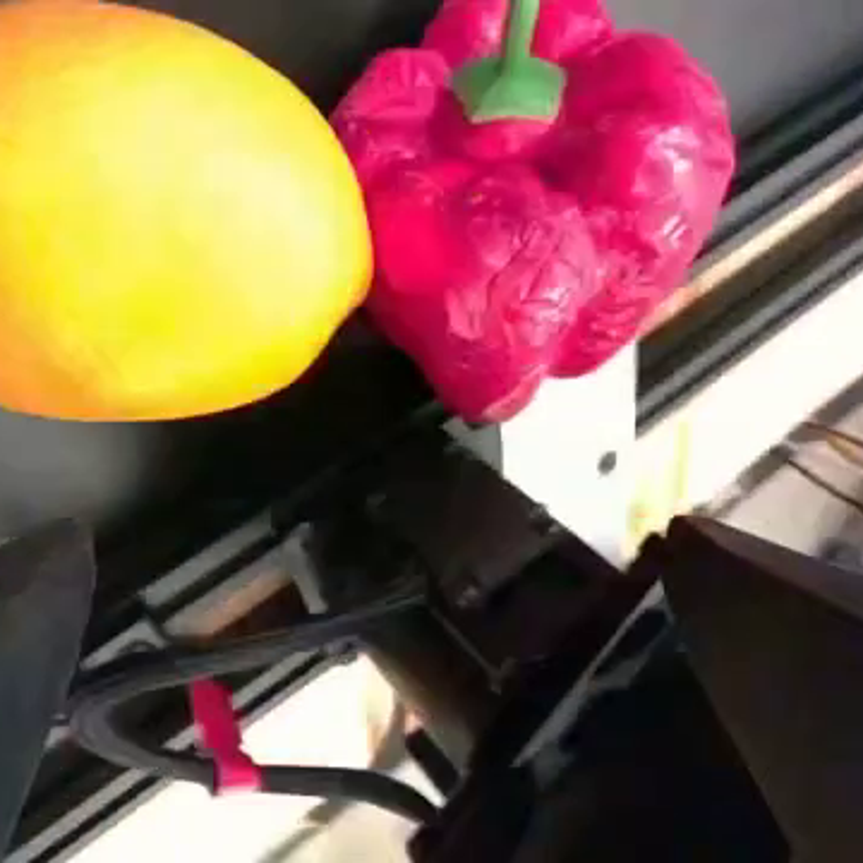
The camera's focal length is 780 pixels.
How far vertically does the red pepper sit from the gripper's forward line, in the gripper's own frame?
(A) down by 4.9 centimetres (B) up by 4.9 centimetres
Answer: (B) up by 4.9 centimetres
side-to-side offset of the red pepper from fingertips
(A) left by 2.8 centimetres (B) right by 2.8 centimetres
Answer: (B) right by 2.8 centimetres
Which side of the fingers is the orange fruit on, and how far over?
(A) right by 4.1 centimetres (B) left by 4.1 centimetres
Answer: (B) left by 4.1 centimetres
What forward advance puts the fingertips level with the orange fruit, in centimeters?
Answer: 1.1 centimetres.
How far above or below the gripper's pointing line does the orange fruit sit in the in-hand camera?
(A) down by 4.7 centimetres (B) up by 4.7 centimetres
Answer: (B) up by 4.7 centimetres
